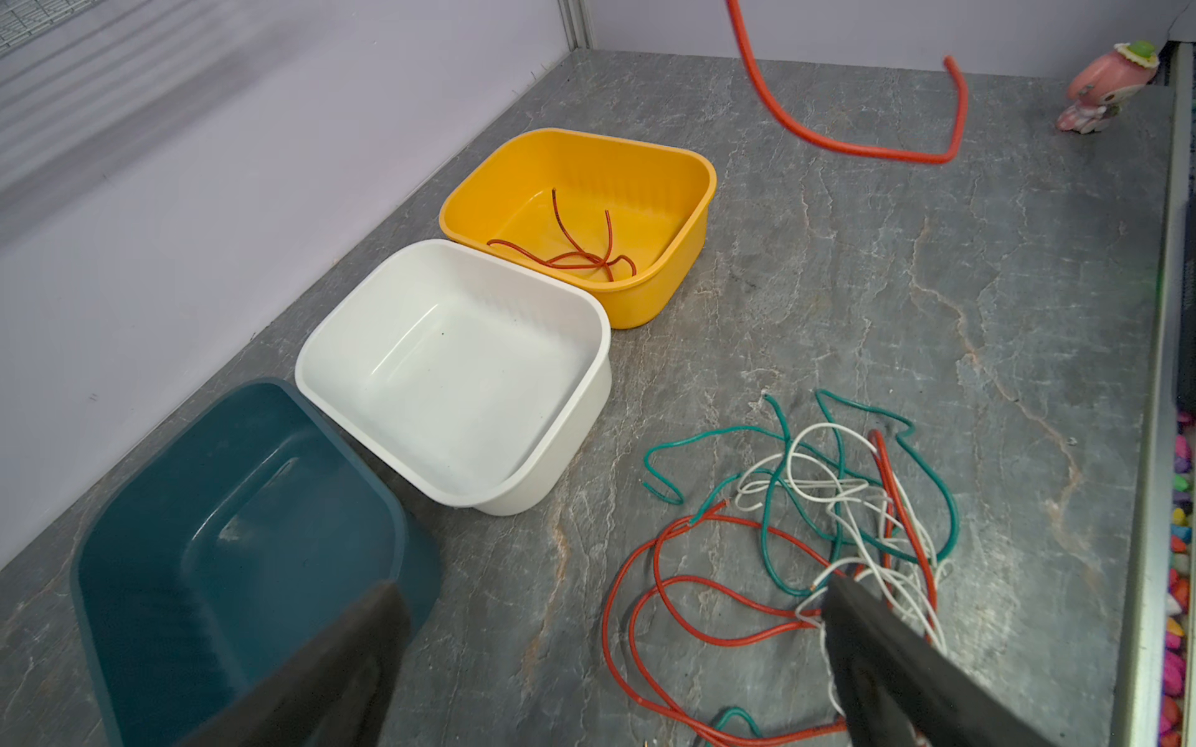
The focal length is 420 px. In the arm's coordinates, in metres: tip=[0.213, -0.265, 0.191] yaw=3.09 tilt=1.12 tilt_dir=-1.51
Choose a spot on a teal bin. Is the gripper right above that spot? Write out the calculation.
Teal bin: pixel (255, 527)
Spot straight below the gripper: (673, 666)
Offset right in the image ≈ -0.323 m
Offset up in the image ≈ 0.092 m
Image right, in the arm's axes = (cos(yaw), sin(yaw)) = (cos(3.09), sin(3.09)) = (-0.999, 0.052)
Image up, in the arm's axes = (-sin(yaw), cos(yaw)) = (-0.052, -0.999)
Move = offset right · image right + offset up · image up = -0.323 · (-0.999, 0.052) + 0.092 · (-0.052, -0.999) = (0.318, -0.109) m
Target = tip + move = (0.213, -0.265) + (0.318, -0.109) = (0.531, -0.374) m
Length of the move = √(0.318² + (-0.109)²) = 0.336 m
Lined up (within 0.02 m)? 0.336 ≥ 0.02, so no
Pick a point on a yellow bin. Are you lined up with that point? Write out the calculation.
Yellow bin: pixel (650, 182)
Spot straight below the gripper: (673, 666)
Offset right in the image ≈ 0.019 m, ignoring height (the point only appears left of the landing spot because of the viewpoint)
Offset up in the image ≈ 0.365 m
Image right, in the arm's axes = (cos(yaw), sin(yaw)) = (cos(3.09), sin(3.09)) = (-0.999, 0.052)
Image up, in the arm's axes = (-sin(yaw), cos(yaw)) = (-0.052, -0.999)
Move = offset right · image right + offset up · image up = 0.019 · (-0.999, 0.052) + 0.365 · (-0.052, -0.999) = (-0.038, -0.364) m
Target = tip + move = (0.213, -0.265) + (-0.038, -0.364) = (0.175, -0.629) m
Length of the move = √((-0.038)² + (-0.364)²) = 0.366 m
Lined up (within 0.02 m)? 0.366 ≥ 0.02, so no
